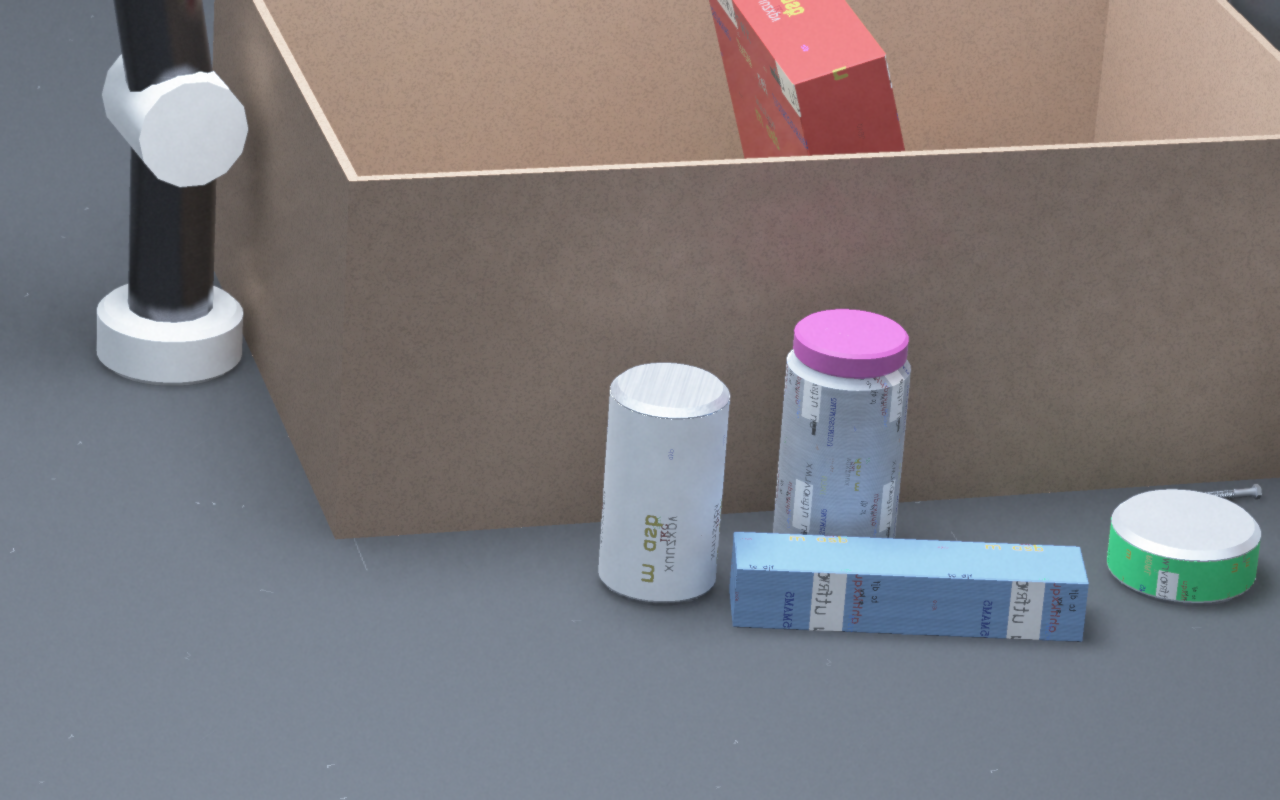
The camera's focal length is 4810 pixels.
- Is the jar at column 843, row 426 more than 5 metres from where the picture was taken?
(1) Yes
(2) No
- (2)
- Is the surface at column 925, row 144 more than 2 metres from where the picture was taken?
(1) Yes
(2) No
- (1)
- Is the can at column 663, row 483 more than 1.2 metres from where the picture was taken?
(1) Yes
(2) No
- (1)
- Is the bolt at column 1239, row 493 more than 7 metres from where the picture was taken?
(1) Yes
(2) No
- (2)
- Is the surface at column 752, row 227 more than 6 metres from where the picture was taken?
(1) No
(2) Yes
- (1)
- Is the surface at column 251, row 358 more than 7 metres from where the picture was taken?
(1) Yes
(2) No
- (2)
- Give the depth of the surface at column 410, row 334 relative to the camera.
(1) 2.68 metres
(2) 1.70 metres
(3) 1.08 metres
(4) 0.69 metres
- (1)
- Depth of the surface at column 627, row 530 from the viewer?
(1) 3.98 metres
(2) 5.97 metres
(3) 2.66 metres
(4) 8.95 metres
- (3)
